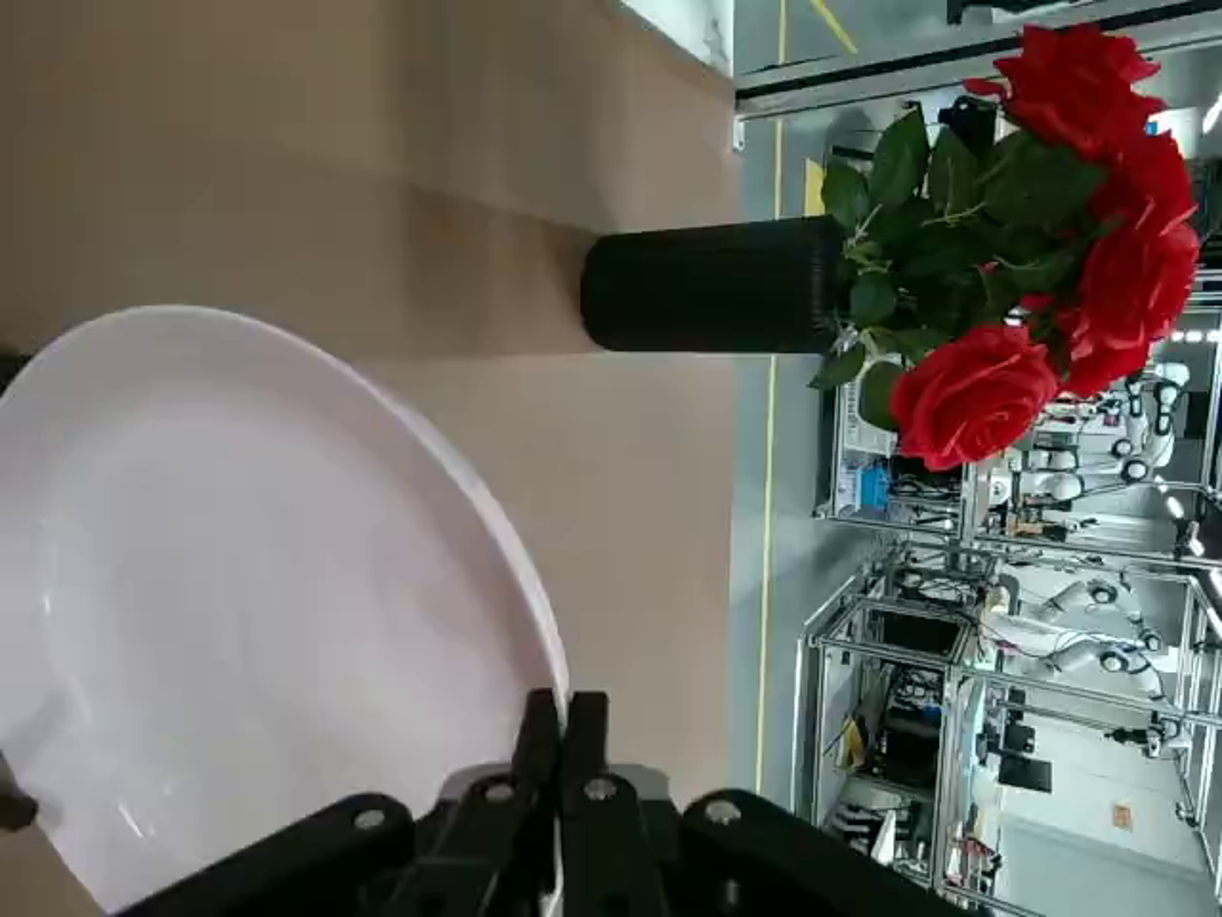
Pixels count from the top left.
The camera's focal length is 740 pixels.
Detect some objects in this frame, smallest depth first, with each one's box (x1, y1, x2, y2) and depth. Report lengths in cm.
red rose: [966, 23, 1165, 162]; 39.1 cm
red rose: [1077, 218, 1199, 350]; 39.4 cm
red rose: [1090, 134, 1195, 235]; 40.1 cm
red rose: [890, 325, 1058, 470]; 41.8 cm
red rose: [1062, 342, 1149, 397]; 46.2 cm
black vase: [580, 216, 844, 353]; 50.1 cm

